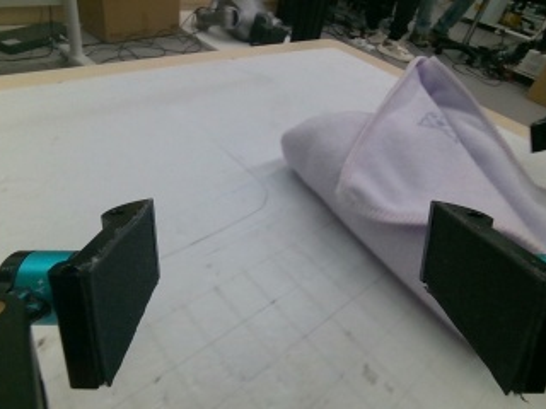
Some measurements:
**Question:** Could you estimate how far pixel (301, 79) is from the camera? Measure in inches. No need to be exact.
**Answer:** Around 17 in.

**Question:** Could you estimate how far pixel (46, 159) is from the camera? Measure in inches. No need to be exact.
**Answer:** Around 10 in.

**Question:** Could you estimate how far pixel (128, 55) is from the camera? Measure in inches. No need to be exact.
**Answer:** Around 78 in.

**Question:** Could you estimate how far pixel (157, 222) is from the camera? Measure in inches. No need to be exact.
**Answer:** Around 9 in.

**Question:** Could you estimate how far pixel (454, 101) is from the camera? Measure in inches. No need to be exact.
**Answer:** Around 12 in.

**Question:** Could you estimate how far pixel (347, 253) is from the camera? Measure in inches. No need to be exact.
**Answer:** Around 9 in.

